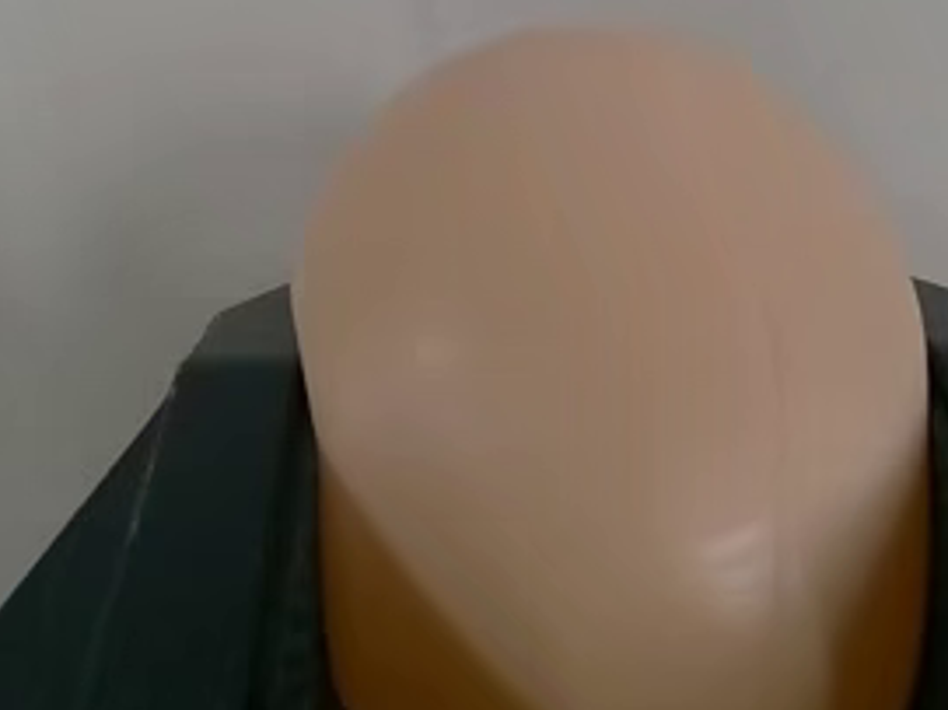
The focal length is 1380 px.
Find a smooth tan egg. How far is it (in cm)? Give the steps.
Location: (610, 327)
Opposite edges: (324, 485), (926, 423)
Size in pixels = sqrt((926 - 324)^2 + (485 - 423)^2) = 605 px
Actual size ≈ 3.1 cm
Distance = focal length * actual size / size in pixels = 1380 * 3.1 / 605 = 7.1 cm
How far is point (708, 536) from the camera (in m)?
0.065
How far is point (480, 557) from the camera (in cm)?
6.5
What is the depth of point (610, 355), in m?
0.068
